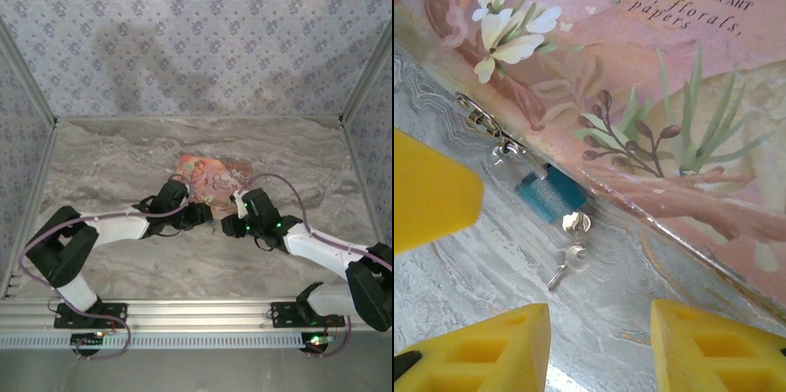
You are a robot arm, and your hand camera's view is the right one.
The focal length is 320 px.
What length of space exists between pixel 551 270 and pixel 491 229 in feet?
0.149

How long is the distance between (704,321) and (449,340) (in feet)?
0.193

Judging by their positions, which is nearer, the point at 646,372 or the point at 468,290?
the point at 646,372

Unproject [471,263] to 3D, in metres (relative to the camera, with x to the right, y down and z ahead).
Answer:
(-0.069, 0.040, 0.187)

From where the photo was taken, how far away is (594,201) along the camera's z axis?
0.170m

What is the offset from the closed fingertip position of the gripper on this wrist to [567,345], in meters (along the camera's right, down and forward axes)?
(-0.014, 0.038, 0.064)

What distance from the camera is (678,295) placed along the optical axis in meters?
0.146

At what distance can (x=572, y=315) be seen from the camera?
0.526ft

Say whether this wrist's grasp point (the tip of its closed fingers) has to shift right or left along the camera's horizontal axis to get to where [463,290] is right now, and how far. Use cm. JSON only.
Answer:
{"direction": "left", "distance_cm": 7.6}

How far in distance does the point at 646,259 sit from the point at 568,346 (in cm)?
5.8

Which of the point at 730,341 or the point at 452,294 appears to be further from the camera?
the point at 452,294

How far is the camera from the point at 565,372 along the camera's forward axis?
0.509 ft

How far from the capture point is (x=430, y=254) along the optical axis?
19.8 cm

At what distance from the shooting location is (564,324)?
16.1 centimetres

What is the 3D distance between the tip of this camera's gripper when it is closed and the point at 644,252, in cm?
6.6

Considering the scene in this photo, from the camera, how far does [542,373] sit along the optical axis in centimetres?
8.5

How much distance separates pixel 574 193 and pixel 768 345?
114mm

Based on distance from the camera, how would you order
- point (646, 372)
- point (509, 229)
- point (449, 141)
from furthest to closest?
point (449, 141)
point (509, 229)
point (646, 372)

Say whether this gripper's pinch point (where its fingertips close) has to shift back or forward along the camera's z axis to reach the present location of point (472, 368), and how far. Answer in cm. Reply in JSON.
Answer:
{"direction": "back", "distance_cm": 3.3}

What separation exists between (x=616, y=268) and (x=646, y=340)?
0.116 feet

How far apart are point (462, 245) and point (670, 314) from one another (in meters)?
0.148

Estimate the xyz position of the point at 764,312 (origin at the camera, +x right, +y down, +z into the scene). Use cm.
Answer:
(7.4, 5.0, 13.3)

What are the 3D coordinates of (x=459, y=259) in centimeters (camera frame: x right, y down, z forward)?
(-7.7, 3.7, 19.0)

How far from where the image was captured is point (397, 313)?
0.645 ft

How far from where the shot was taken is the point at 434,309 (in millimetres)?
189

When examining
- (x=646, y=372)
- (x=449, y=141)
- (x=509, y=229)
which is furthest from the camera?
(x=449, y=141)
